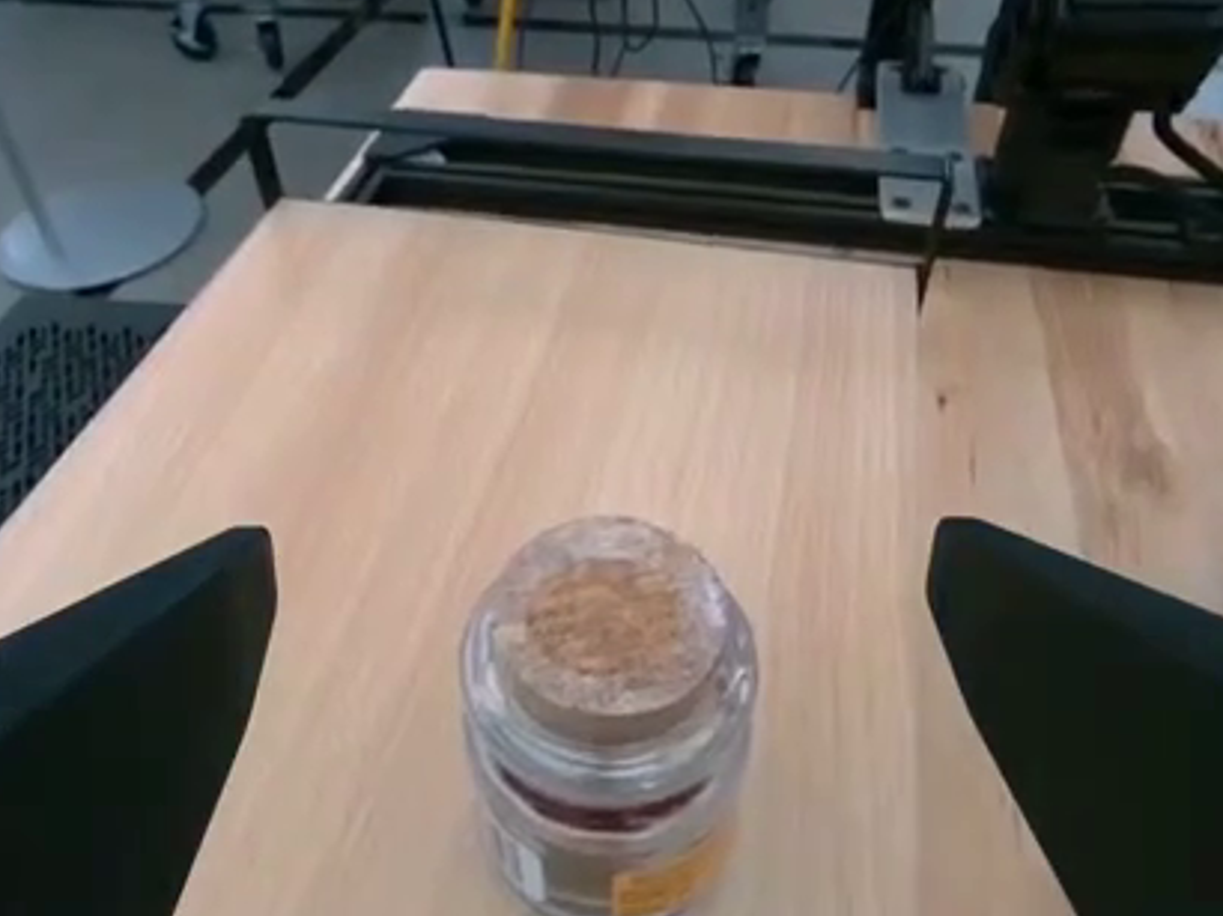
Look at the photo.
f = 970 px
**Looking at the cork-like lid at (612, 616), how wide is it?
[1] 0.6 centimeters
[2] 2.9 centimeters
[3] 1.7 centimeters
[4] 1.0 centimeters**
[2] 2.9 centimeters

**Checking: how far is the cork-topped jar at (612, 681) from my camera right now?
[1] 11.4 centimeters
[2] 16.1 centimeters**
[1] 11.4 centimeters

